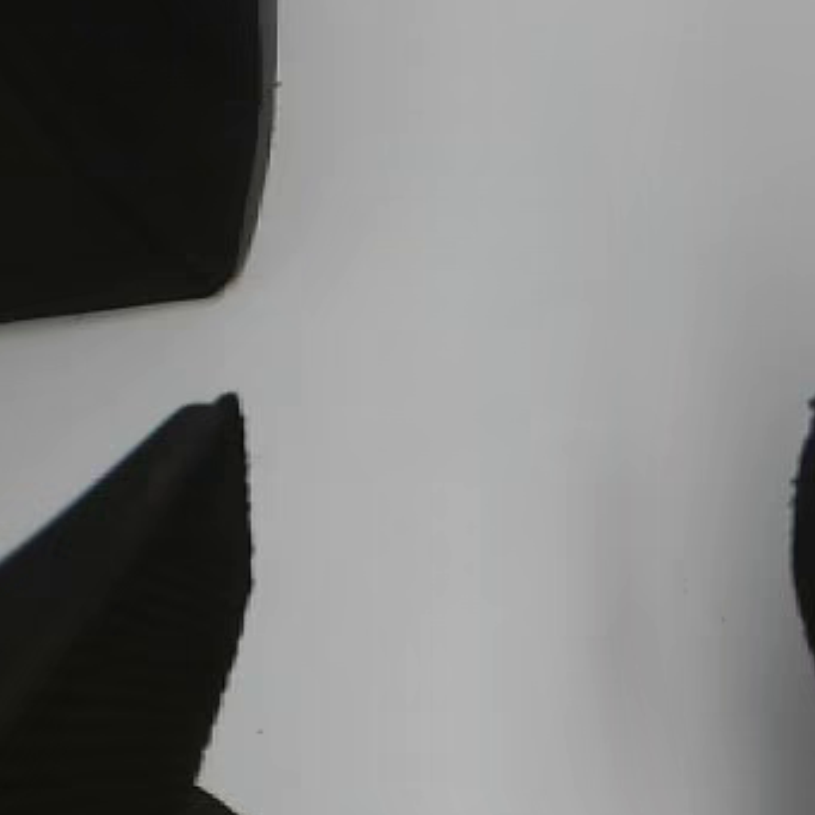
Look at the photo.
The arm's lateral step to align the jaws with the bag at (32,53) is 12 cm to the left.
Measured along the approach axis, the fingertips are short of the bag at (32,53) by 19 cm.
